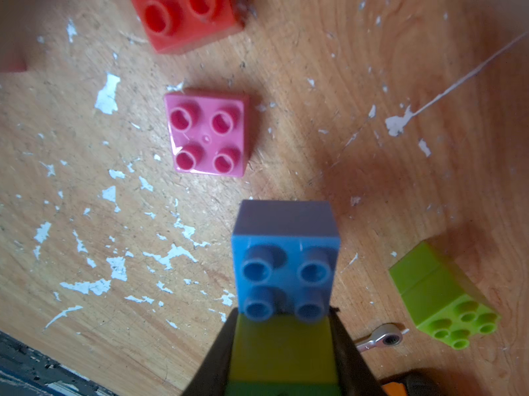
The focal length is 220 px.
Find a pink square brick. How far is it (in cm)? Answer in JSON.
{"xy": [206, 117], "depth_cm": 9.1}
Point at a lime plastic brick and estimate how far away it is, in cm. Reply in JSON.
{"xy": [451, 312], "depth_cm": 11.5}
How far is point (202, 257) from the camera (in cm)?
15.1
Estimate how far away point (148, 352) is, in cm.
20.4
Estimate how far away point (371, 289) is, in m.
0.163
